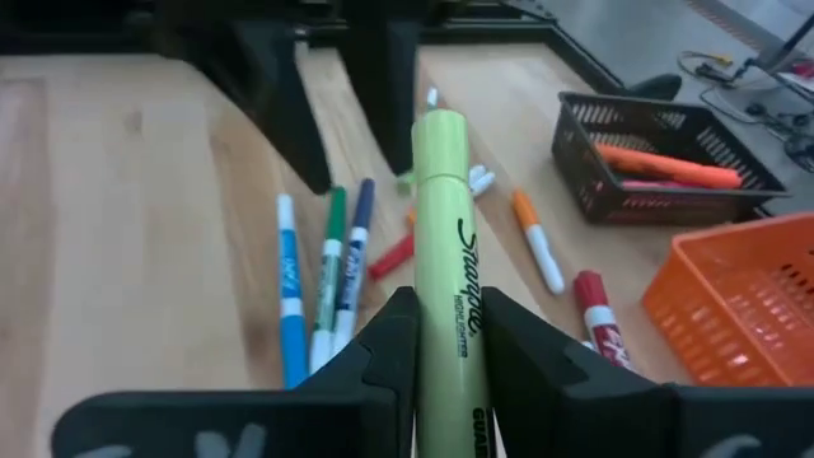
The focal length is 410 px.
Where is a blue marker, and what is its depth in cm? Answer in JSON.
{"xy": [293, 319], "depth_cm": 21.7}
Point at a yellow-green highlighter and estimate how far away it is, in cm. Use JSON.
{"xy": [455, 430], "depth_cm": 8.1}
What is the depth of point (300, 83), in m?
0.134
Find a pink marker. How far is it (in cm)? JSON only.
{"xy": [589, 288], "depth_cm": 26.0}
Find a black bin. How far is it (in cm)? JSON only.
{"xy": [670, 129], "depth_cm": 37.4}
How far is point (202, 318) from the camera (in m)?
0.218
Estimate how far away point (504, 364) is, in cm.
8.2
